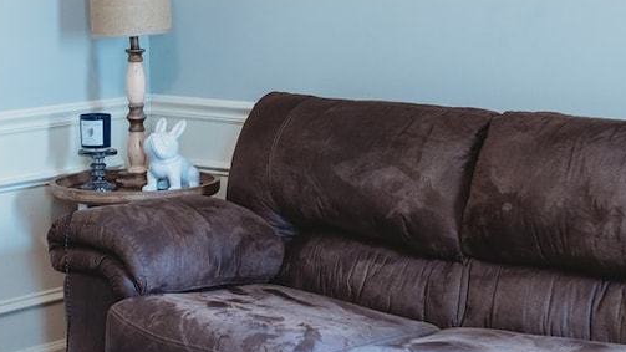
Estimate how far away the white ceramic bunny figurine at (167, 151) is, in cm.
431.2
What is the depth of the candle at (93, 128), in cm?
438.7
